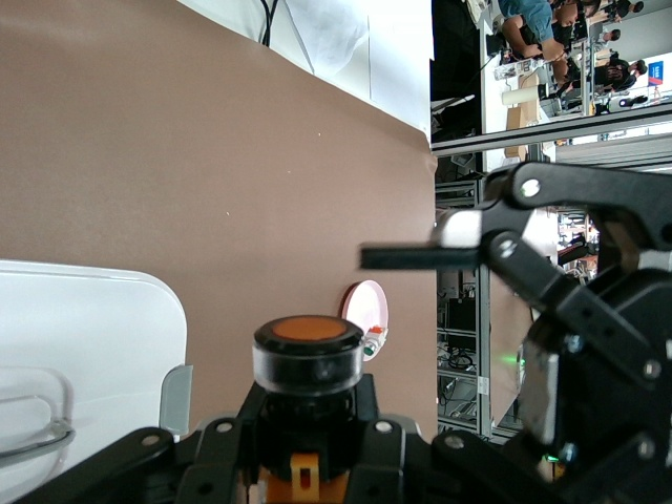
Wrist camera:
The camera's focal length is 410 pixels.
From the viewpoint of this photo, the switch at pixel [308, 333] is 12.9 centimetres away.
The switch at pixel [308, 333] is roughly 3.3 centimetres across.
